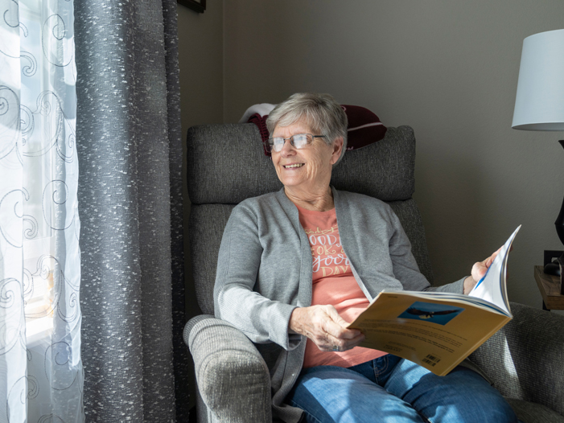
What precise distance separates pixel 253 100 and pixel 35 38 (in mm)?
1362

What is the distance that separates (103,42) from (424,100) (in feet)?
4.65

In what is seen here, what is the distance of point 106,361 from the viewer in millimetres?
1098

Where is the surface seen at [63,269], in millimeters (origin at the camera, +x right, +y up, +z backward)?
(-482, -129, -1027)

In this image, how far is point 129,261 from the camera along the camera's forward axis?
1.12m

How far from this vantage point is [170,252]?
1.40 m

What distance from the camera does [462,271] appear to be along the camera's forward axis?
208 cm

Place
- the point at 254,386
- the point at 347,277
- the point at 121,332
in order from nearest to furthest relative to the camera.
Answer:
the point at 254,386
the point at 121,332
the point at 347,277

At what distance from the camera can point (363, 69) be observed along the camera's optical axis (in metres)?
2.11

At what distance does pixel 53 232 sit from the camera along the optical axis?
100 cm

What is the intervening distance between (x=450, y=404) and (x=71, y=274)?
2.84 feet

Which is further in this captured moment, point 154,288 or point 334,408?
point 154,288

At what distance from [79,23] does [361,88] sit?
1332 millimetres

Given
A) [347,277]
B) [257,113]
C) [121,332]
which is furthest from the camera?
[257,113]

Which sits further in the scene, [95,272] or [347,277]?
[347,277]

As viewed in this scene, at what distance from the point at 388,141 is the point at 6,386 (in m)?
1.33

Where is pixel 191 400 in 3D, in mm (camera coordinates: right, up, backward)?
(-384, -800, -1974)

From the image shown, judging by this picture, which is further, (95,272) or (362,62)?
(362,62)

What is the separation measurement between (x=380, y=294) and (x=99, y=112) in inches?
30.1

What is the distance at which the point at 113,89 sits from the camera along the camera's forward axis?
3.56ft

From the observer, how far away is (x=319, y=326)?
96 centimetres

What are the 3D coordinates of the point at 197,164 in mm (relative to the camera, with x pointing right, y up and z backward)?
(-275, 153, -1524)

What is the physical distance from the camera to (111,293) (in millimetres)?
1102
